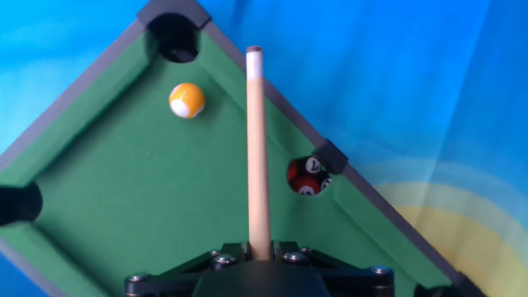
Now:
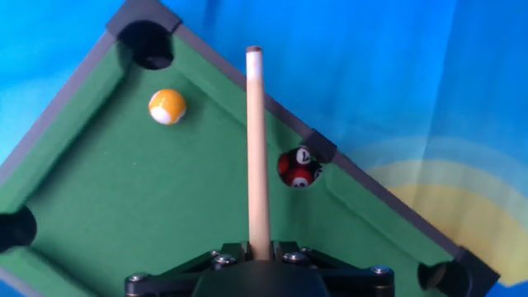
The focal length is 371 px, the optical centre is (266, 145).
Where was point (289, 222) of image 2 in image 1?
[291, 231]
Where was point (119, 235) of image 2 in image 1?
[121, 219]
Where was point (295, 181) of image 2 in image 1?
[302, 189]
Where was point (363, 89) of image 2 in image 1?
[373, 121]
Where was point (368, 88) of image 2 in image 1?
[377, 121]
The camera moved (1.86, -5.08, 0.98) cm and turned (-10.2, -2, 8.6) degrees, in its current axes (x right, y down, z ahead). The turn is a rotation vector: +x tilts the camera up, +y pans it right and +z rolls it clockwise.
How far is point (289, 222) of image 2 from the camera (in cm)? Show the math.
Same point in image 1: (291, 231)
Lens distortion: small
With the camera's turn undone = (291, 231) rotated by (10.2, 2, -8.6) degrees = (311, 158)
Shift in y = 158 - 222 = -64 px
Pixels from centre = 158 - 145 = 13 px
Depth = (focal length * move down - pixels from centre * move ahead) / shift = (371 * (-5.08) - 13 * 0.98) / (-64) = (-1884.68 - 12.74) / (-64) = -1897.42 / (-64) = 29.6 cm
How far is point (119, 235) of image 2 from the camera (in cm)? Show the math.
Same point in image 1: (121, 219)
Lens distortion: small
With the camera's turn undone = (121, 219) rotated by (10.2, 2, -8.6) degrees = (146, 171)
Shift in y = 171 - 235 = -64 px
Pixels from centre = 171 - 145 = 26 px
Depth = (focal length * move down - pixels from centre * move ahead) / shift = (371 * (-5.08) - 26 * 0.98) / (-64) = (-1884.68 - 25.48) / (-64) = -1910.16 / (-64) = 29.8 cm
